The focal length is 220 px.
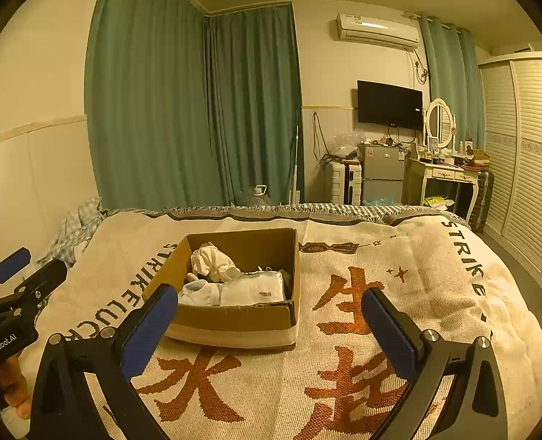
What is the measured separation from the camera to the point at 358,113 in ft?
6.02

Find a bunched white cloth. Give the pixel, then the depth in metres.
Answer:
(213, 262), 0.388 metres

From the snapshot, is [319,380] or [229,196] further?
[229,196]

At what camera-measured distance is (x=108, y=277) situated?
388mm

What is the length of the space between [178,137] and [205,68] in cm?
94.5

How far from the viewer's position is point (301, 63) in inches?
70.16

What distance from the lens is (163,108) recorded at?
1.29 meters

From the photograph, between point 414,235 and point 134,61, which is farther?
point 134,61

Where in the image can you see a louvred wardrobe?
[521, 154]

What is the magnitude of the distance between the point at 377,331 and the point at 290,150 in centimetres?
225.4

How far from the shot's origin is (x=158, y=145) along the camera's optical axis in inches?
51.49

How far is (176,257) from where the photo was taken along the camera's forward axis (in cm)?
37.5

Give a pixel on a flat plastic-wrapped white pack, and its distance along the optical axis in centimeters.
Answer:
(253,287), 26.7 centimeters

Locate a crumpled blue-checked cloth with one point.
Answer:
[73, 229]

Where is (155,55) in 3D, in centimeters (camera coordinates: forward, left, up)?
(106.4, 80.3, 115.3)

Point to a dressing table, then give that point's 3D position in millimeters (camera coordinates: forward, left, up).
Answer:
[446, 175], at (1514, -1598, 409)

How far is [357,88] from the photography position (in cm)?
177.0

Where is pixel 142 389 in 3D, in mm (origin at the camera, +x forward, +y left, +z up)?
(211, 192, -252)

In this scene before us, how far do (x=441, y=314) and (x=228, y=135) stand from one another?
2.32m

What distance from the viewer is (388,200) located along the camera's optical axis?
1.52 metres

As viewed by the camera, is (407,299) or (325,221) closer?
(407,299)

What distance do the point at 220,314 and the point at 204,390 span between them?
0.405 ft

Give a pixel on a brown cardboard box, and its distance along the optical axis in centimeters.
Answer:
(234,322), 25.2 centimeters
